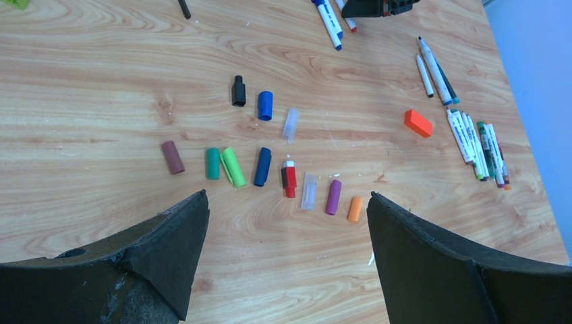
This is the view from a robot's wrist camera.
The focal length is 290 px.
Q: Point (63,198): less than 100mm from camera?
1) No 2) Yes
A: 1) No
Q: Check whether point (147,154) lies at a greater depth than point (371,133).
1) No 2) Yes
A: 1) No
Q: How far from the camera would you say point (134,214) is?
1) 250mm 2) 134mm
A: 1) 250mm
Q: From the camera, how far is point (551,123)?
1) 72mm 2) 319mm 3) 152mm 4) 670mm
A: 4) 670mm
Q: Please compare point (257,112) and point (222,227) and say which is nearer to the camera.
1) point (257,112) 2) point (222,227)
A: 2) point (222,227)
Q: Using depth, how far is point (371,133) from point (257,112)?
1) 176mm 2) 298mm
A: 1) 176mm
